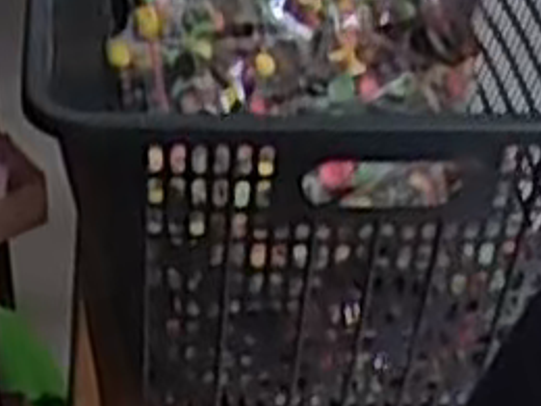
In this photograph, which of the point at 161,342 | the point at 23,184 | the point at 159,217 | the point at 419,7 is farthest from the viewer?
the point at 419,7

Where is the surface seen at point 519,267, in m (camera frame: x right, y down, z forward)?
(0.158, 0.041, 0.940)

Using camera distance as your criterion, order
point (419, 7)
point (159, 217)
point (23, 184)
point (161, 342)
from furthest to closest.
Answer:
point (419, 7) → point (23, 184) → point (161, 342) → point (159, 217)

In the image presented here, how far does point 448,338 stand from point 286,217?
17.5cm

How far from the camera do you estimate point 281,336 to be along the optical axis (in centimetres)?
99.4

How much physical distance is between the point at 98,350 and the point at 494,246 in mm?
354

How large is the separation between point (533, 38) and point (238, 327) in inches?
16.66

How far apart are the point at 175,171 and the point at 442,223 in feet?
0.550

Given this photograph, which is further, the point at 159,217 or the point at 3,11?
the point at 3,11

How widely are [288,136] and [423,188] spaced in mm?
235

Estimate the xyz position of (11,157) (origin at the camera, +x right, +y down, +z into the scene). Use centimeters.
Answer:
(-23.0, -4.0, 126.1)

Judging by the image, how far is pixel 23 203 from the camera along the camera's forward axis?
3.861ft

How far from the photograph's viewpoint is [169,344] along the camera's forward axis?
39.04 inches

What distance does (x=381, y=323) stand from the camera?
0.983 metres

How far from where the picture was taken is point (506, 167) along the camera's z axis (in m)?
0.865

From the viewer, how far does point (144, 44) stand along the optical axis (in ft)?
4.251

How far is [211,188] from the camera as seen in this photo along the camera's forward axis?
867 millimetres

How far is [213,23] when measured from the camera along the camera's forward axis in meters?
1.313

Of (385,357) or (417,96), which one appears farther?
(417,96)

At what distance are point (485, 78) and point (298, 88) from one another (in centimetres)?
19.3

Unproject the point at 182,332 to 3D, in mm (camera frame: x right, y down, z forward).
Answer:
(-61, 88, 986)

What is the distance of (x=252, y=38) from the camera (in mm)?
1280

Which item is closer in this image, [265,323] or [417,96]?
[265,323]
